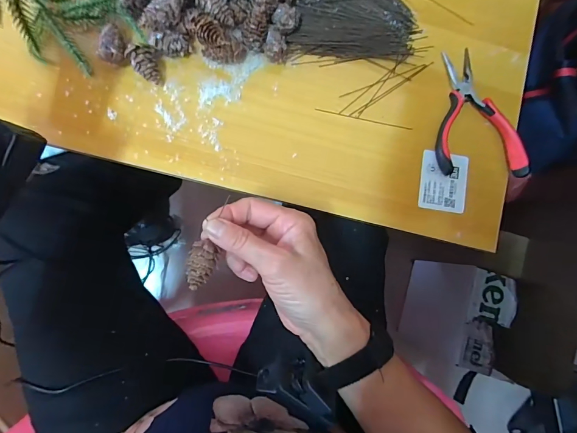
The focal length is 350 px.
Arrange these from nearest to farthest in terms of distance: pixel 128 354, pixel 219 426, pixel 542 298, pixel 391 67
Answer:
pixel 219 426
pixel 391 67
pixel 128 354
pixel 542 298

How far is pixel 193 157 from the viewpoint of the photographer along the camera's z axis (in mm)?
329

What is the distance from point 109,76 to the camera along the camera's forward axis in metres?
0.325

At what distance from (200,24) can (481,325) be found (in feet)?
1.974

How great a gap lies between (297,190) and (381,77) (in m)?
0.143

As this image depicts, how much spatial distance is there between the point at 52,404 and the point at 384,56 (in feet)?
1.641

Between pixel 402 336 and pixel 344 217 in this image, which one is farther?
pixel 402 336

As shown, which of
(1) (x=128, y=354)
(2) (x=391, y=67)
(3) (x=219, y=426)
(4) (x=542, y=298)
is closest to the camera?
(3) (x=219, y=426)

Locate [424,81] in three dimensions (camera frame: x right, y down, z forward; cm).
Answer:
(13.8, -13.8, 36.0)

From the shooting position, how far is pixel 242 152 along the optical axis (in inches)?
13.19

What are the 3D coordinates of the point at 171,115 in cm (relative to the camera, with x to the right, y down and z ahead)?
(-10.9, -9.3, 32.8)

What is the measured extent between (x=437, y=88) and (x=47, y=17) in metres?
0.370

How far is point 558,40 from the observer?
522 millimetres

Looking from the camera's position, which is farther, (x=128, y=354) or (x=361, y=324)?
(x=128, y=354)

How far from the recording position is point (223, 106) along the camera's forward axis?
1.100 ft

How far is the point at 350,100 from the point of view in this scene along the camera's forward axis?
351 mm

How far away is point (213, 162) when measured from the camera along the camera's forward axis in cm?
33.1

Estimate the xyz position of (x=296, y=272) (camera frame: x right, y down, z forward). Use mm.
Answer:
(5, 38, 243)

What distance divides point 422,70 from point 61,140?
351 millimetres

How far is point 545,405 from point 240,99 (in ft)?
3.597

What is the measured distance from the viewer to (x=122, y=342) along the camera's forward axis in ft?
1.321

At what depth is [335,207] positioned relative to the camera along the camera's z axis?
0.355m

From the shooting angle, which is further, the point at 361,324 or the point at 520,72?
the point at 520,72
